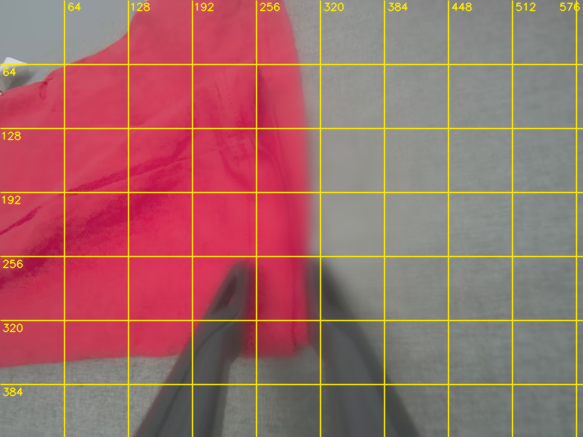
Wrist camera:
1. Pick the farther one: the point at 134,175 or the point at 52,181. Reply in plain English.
The point at 52,181 is the farther one.
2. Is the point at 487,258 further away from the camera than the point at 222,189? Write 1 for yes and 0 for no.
0
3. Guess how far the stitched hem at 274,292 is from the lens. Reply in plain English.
Roughly 9.7 centimetres from the viewpoint.
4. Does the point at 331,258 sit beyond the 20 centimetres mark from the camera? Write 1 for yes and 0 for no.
0
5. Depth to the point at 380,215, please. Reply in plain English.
Roughly 10.1 centimetres from the viewpoint.
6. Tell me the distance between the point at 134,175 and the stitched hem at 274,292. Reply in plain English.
roughly 8.0 centimetres
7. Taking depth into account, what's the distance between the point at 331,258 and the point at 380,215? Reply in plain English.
Roughly 2.1 centimetres in a straight line.
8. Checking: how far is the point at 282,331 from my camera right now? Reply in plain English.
Around 9.2 centimetres.
